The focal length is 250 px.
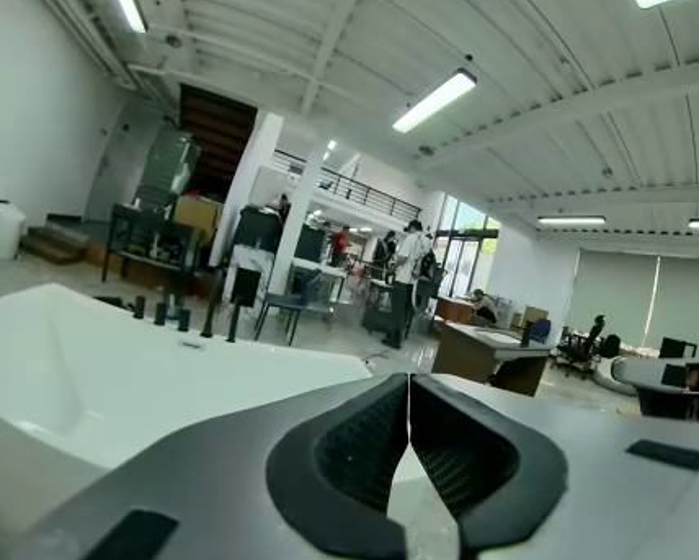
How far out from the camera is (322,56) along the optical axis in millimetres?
1811

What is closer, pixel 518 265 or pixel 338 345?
pixel 338 345

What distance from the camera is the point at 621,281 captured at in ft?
10.11

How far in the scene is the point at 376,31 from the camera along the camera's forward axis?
1479mm

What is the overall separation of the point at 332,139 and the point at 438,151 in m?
1.56

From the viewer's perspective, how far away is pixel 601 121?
1239 mm

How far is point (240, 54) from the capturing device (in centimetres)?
224.8

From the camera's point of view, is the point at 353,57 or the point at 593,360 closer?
the point at 353,57

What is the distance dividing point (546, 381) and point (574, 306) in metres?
2.52

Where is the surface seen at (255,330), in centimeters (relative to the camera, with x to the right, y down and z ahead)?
(-97.5, 52.6, 257.4)

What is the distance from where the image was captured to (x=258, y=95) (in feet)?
9.01

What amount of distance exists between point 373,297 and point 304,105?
2932mm

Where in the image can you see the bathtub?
[79,369]

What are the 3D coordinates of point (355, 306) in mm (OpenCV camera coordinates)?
(93, 457, 4337)

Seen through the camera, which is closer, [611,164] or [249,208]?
[611,164]

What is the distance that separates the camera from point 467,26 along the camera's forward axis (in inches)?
43.35

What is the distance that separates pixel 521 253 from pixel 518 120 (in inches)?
144.28

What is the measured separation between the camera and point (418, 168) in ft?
12.02
